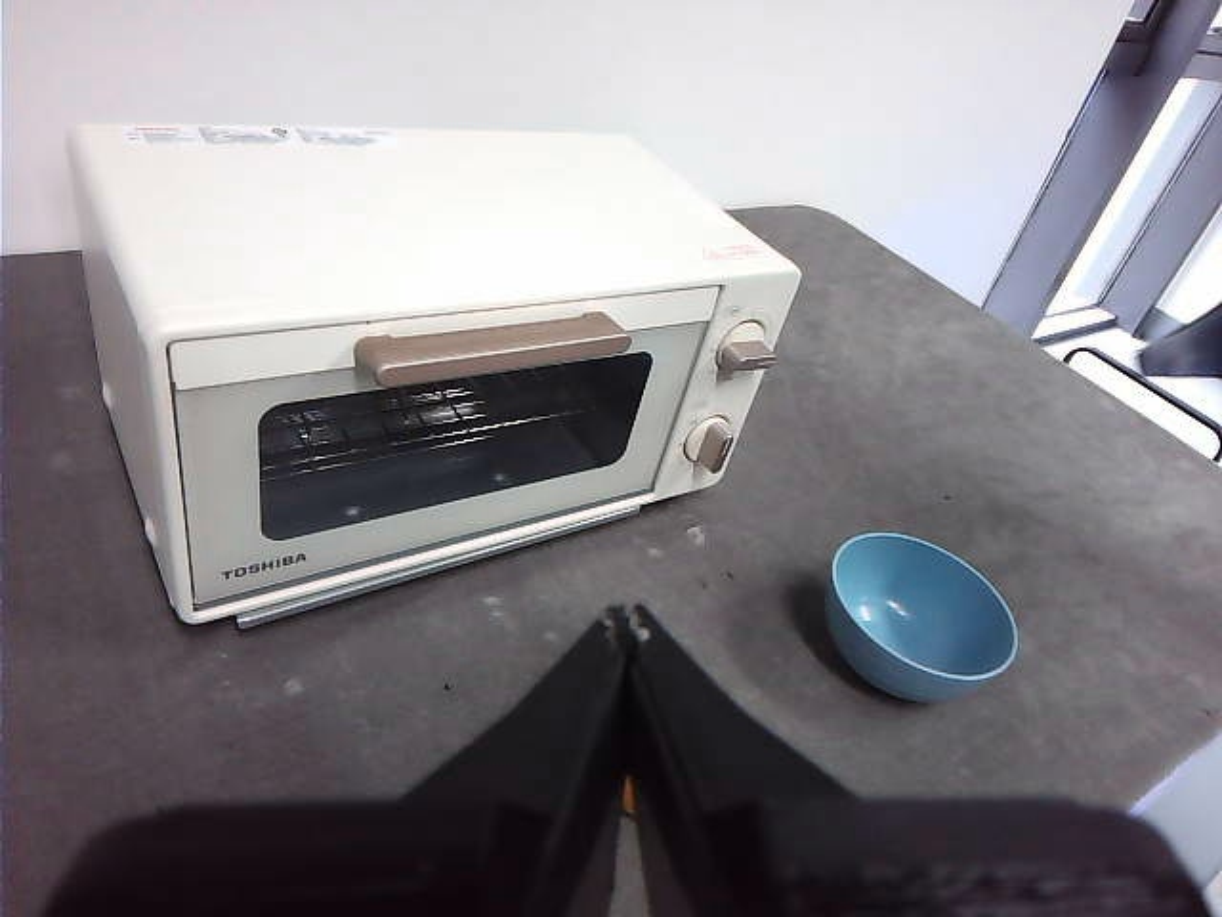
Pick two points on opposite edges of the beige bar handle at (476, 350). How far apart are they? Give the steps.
Actual span ≈ 13.6 cm
Endpoints: (358, 364), (627, 334)
Span in the image = √((627 − 358)² + (364 − 334)²) = 271 px
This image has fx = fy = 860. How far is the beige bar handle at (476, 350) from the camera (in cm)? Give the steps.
Depth = focal length × actual span / span in the image = 860 × 13.6 / 271 = 43.2 cm
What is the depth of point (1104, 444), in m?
0.89
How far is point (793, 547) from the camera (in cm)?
65.2
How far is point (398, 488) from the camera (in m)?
0.47
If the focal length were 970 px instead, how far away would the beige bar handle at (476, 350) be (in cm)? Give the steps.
Depth = focal length × actual span / span in the image = 970 × 13.6 / 271 = 48.7 cm
